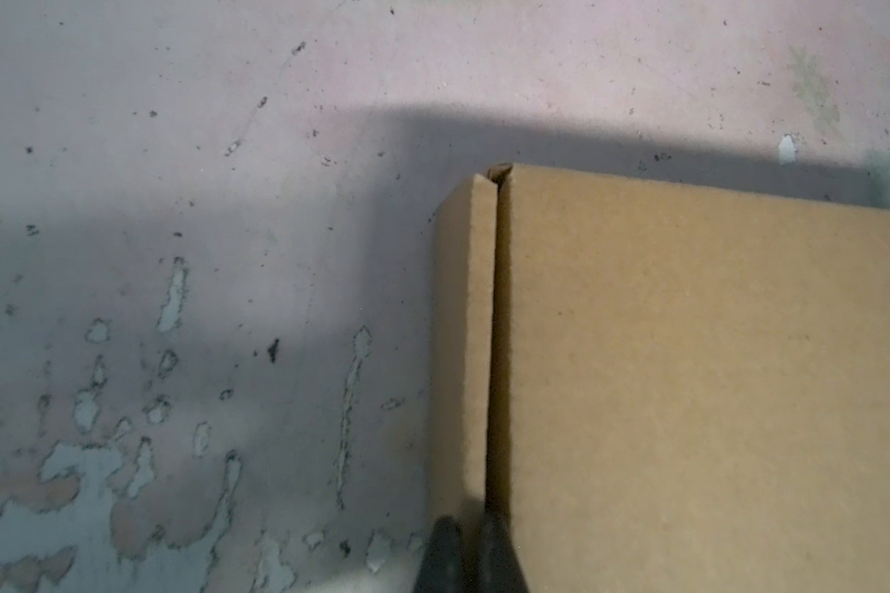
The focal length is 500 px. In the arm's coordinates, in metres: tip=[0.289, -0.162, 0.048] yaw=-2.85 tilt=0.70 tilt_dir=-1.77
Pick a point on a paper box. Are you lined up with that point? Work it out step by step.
Paper box: at (775, 417)
Going straight down, the gripper lands at: (402, 476)
Offset right in the image ≈ 0.080 m
Offset up in the image ≈ 0.016 m
Image right, in the arm's axes = (cos(yaw), sin(yaw)) = (cos(-2.85), sin(-2.85)) = (-0.958, -0.287)
Image up, in the arm's axes = (-sin(yaw), cos(yaw)) = (0.287, -0.958)
Move = offset right × image right + offset up × image up = 0.080 × (-0.958, -0.287) + 0.016 × (0.287, -0.958) = (-0.072, -0.038) m
New position = tip + move = (0.289, -0.162) + (-0.072, -0.038) = (0.217, -0.200) m
Length of the move = √((-0.072)² + (-0.038)²) = 0.081 m
Lined up (within 0.02 m)? 0.081 ≥ 0.02, so no
